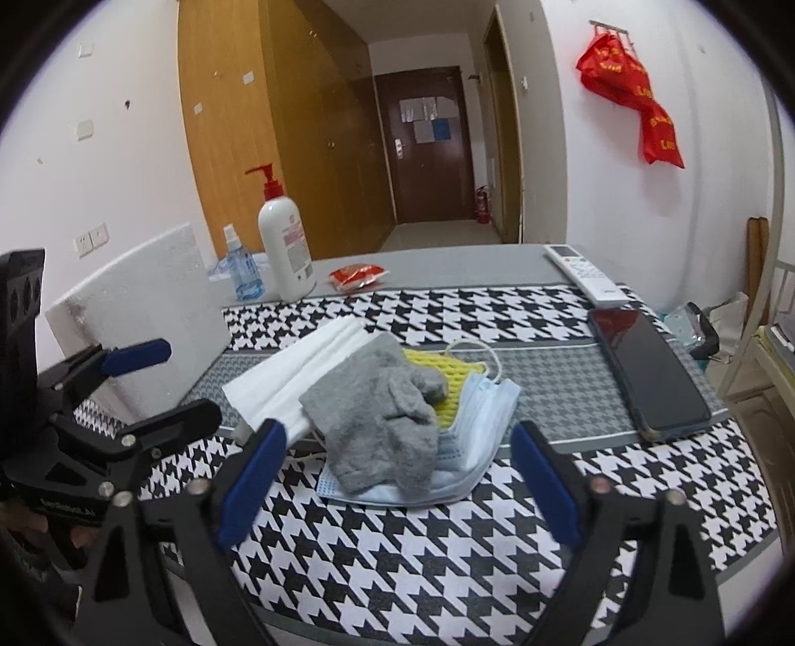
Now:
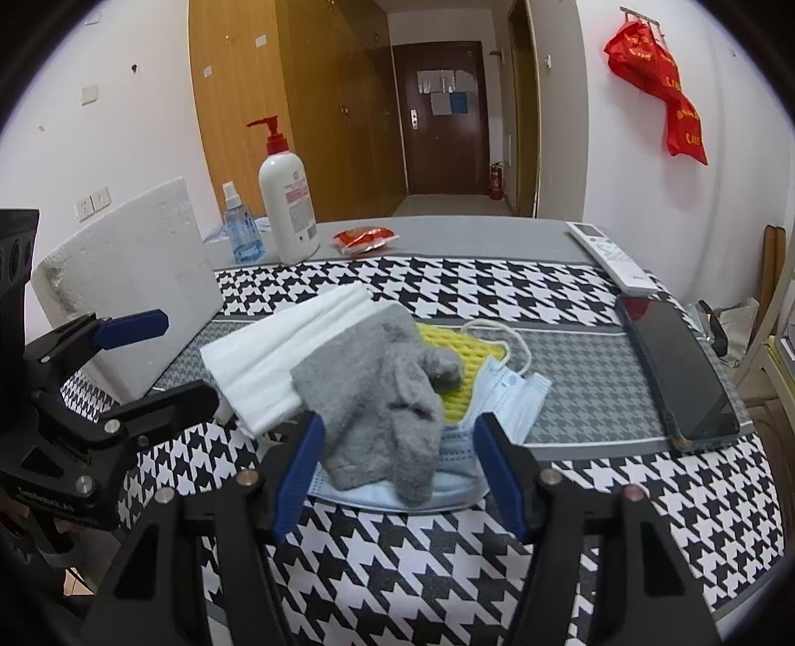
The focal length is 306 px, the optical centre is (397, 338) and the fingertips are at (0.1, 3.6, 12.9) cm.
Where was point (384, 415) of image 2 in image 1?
[381, 425]
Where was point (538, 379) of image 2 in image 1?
[510, 385]
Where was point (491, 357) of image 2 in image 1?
[472, 372]
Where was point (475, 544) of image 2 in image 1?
[465, 529]
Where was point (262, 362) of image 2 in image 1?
[278, 393]
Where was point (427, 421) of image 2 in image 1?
[424, 425]
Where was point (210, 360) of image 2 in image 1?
[234, 395]
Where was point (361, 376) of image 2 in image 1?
[356, 393]
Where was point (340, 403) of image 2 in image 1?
[338, 415]
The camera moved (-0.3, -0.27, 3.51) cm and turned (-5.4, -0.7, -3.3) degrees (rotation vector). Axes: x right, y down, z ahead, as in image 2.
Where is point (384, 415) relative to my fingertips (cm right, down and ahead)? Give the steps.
Match in image 1: (381, 425)
Lens distortion: small
With the camera's turn undone = (381, 425) rotated by (5.4, 0.7, 3.3) degrees = (381, 394)
Shift in y = 394 - 415 = -21 px
Pixels from centre = 394 - 338 = 56 px
Depth = (focal length * move down - pixels from centre * move ahead) / shift = (306 * (-0.27) - 56 * 3.51) / (-21) = (-82.62 - 196.56) / (-21) = -279.18 / (-21) = 13.3 cm
Right of the camera = (x - centre x) * depth / focal length = (384 - 397) * 13.3 / 306 = -0.6 cm
Down from the camera = (y - centre y) * depth / focal length = (415 - 338) * 13.3 / 306 = 3.3 cm
From the fingertips = (right, down, depth) - fingertips = (-0.6, 3.3, 13.3) - (0.1, 3.6, 12.9) = (-0.7, -0.3, 0.4) cm
Would the fingertips close on that exact spot? yes
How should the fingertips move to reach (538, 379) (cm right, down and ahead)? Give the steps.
Match in image 1: (510, 385)
Lens distortion: too large to triangulate
Depth by eye: about 16.8 cm
Right of the camera: about 8.4 cm
Down from the camera: about 2.5 cm
From the fingertips = (right, down, depth) - fingertips = (8.4, 2.5, 16.8) - (0.1, 3.6, 12.9) = (8.3, -1.1, 3.9) cm
Would the fingertips close on that exact spot? no
